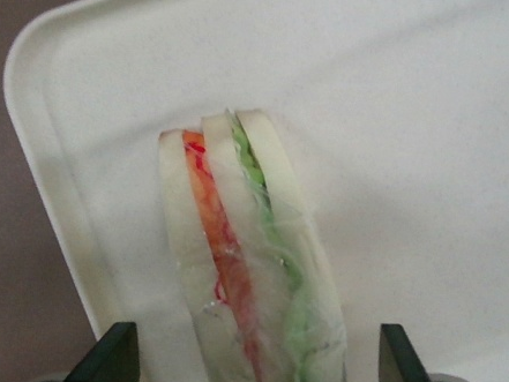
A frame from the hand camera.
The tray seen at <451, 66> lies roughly 0.134 m from the fingertips.
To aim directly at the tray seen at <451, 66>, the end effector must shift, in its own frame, up.
